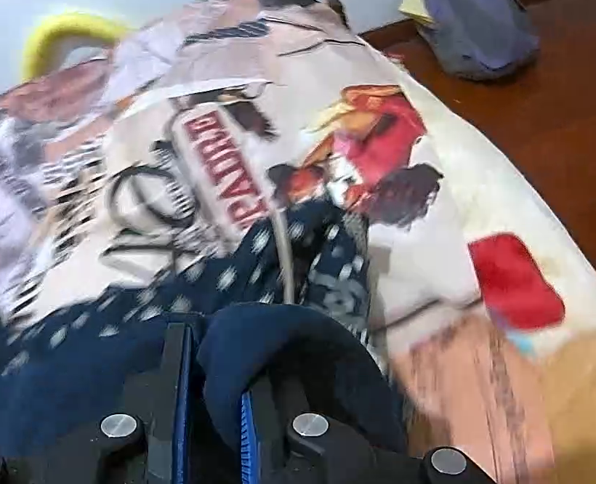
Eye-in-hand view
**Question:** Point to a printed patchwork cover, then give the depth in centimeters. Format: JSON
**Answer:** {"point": [364, 155], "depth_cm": 39.1}

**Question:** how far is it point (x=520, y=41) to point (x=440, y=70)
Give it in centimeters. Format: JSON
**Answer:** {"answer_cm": 25.9}

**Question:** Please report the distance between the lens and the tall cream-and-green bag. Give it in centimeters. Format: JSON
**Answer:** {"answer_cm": null}

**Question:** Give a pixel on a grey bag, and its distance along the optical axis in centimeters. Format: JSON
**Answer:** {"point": [473, 2], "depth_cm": 104.4}

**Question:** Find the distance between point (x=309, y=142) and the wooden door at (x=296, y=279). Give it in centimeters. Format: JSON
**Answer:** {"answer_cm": null}

